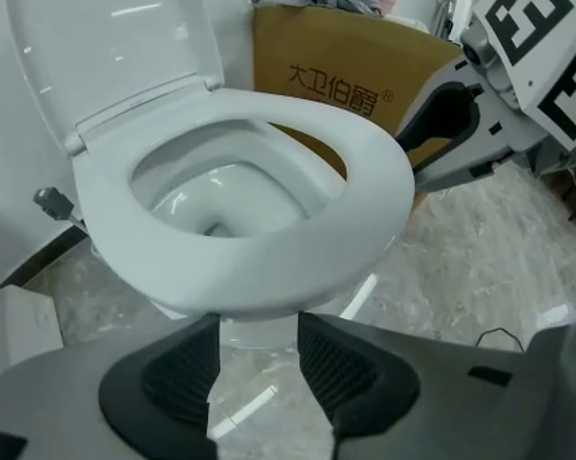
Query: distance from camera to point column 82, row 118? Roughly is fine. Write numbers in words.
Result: Two hundred forty-two millimetres
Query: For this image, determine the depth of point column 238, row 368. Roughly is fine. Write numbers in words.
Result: Four hundred ninety-nine millimetres
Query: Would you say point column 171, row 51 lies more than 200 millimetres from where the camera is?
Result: Yes
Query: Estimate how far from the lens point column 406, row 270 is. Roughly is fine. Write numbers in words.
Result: Seven hundred thirty millimetres
